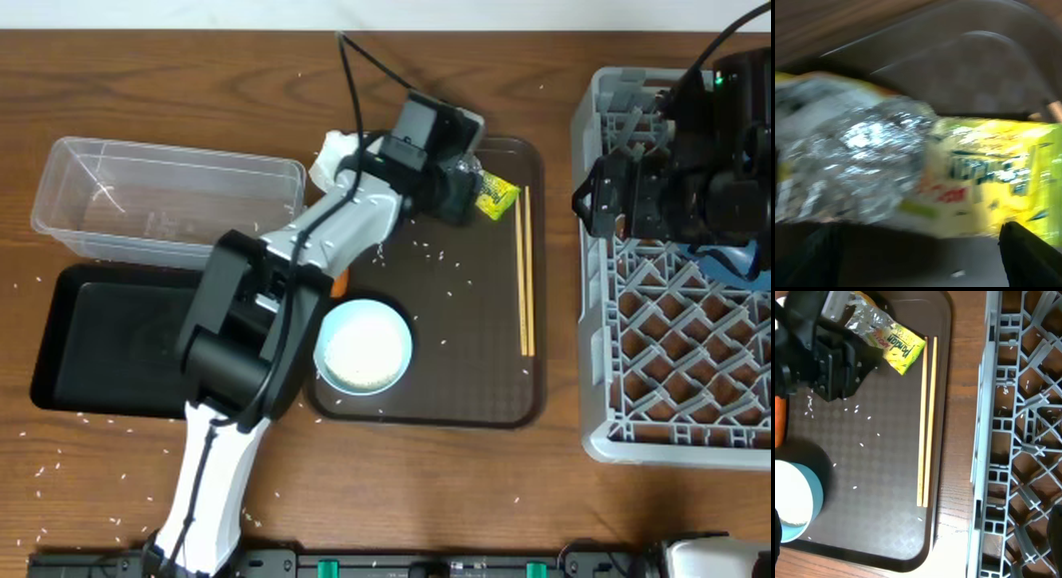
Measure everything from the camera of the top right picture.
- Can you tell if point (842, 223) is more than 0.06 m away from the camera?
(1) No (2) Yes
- 2
